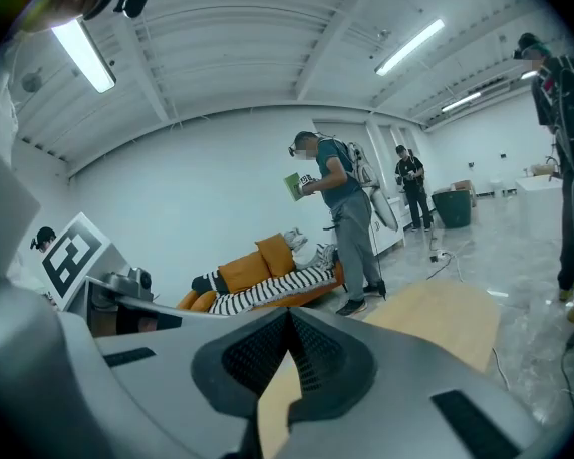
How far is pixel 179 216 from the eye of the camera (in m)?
1.65

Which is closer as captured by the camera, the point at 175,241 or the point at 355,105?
the point at 175,241

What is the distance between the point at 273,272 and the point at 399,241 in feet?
6.71

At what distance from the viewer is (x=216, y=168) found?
1788 mm

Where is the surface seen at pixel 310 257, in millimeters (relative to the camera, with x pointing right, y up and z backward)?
(268, -314, -1691)

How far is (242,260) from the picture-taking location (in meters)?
1.71

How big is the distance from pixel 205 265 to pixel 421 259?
8.991 ft

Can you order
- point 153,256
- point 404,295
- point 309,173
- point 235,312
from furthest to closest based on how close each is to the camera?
point 309,173, point 153,256, point 235,312, point 404,295

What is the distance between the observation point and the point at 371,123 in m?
2.66

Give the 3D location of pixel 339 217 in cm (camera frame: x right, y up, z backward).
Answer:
(42.0, 9.3, -116.7)

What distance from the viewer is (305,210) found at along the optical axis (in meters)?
2.11

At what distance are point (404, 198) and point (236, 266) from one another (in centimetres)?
329.3

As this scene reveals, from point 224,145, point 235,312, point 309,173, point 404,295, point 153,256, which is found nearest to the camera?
point 404,295

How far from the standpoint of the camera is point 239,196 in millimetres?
1862

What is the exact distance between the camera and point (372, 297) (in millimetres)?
1287

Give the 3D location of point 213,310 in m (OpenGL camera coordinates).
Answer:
(-0.702, -0.764, -1.253)

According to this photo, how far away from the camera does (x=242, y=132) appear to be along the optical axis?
1.88m

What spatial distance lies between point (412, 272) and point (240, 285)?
6.442 ft

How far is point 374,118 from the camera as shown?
266.8 cm

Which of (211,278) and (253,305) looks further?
(211,278)

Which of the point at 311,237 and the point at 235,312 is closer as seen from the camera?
the point at 235,312

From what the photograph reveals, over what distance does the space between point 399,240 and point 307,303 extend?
176.0 cm

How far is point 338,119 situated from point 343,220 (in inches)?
96.36
